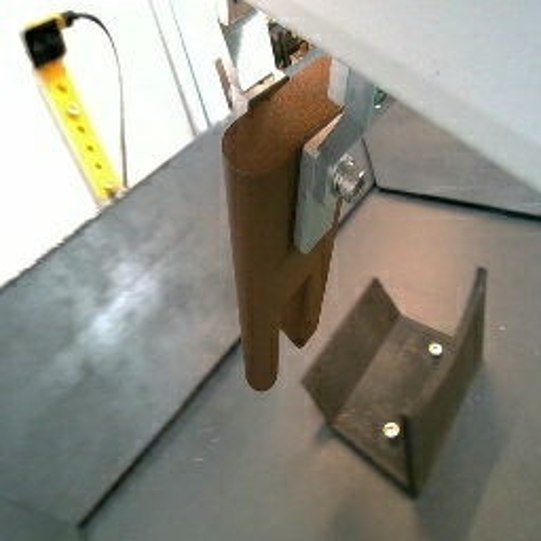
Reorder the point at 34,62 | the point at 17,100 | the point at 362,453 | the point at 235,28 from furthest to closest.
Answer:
1. the point at 17,100
2. the point at 34,62
3. the point at 362,453
4. the point at 235,28

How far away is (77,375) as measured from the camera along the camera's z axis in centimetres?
34.9

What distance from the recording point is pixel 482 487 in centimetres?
23.2

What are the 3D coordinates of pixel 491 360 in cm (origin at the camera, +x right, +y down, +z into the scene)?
(19.9, 5.8, 28.7)

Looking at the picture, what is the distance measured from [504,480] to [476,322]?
0.09m

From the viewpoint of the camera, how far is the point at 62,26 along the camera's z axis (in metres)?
0.38

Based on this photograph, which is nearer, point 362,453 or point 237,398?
point 362,453

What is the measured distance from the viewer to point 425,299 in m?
0.35

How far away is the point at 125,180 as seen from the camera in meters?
0.52

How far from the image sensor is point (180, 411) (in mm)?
365

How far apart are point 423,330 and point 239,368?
19.8 cm

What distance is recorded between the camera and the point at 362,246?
1.468ft

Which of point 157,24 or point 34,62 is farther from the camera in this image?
point 157,24

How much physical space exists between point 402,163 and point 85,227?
1.435 feet

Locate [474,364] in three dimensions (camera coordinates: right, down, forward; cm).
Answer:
(17.8, 5.8, 27.7)

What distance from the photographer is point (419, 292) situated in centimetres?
36.2

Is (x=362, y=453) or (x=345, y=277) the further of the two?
(x=345, y=277)

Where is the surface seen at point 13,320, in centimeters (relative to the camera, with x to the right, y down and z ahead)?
(-26.9, 3.8, 35.1)

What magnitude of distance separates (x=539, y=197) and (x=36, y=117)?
2.029 ft

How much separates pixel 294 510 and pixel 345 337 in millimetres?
122

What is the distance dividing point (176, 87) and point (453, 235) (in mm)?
428

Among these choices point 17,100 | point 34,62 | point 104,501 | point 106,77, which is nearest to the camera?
point 104,501

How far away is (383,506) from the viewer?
246 mm
